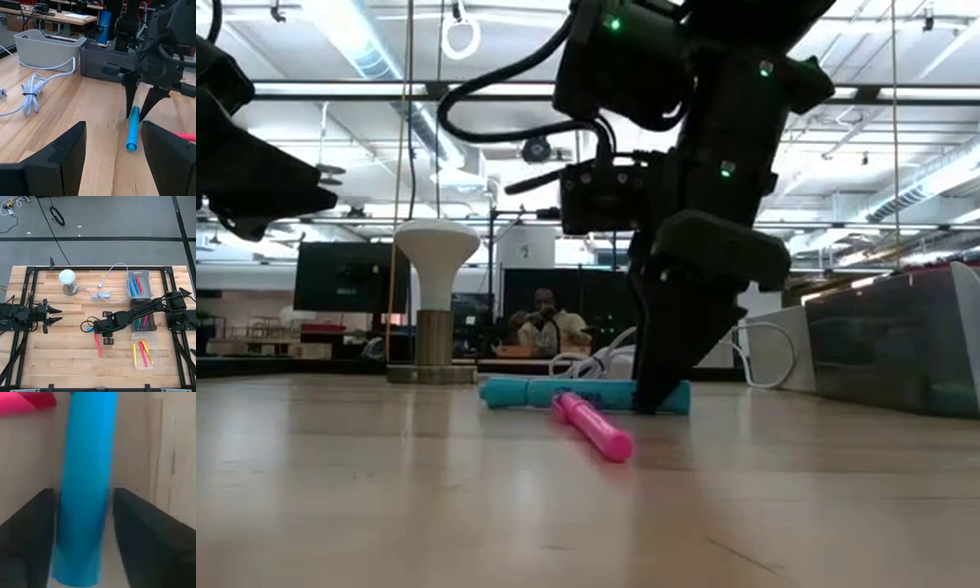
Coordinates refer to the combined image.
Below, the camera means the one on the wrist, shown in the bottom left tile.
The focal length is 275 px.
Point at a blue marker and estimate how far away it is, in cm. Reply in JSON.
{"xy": [86, 426], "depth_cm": 9.3}
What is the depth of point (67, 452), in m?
0.097
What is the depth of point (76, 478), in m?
0.094
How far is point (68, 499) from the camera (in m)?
0.095
